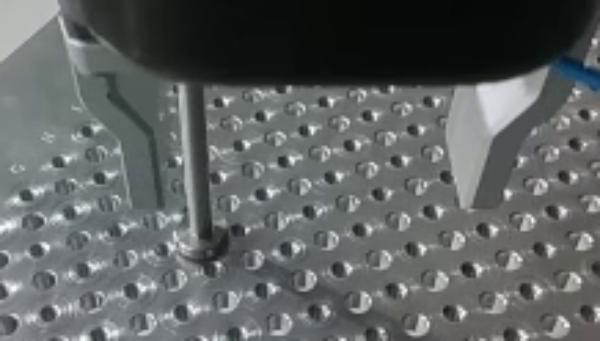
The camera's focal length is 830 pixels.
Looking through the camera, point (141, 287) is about twenty-nine centimetres away.
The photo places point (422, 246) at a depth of thirty centimetres.
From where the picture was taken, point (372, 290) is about twenty-nine centimetres away.
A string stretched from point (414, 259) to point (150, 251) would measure nine centimetres.
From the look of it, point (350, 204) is thirty-two centimetres from the camera.
